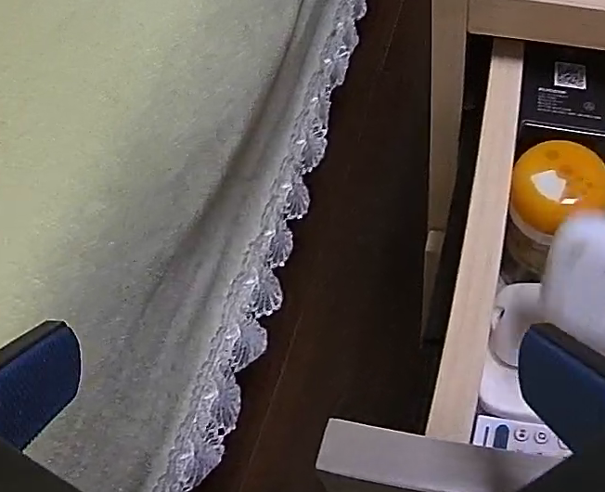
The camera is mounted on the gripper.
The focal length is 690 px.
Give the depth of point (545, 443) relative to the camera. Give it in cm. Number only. 26.8
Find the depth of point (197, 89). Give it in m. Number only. 0.402
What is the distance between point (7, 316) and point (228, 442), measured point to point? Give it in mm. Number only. 362
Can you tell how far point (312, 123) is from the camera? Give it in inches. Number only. 24.3
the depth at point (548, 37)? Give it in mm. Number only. 272
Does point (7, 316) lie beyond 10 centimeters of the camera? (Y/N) Y
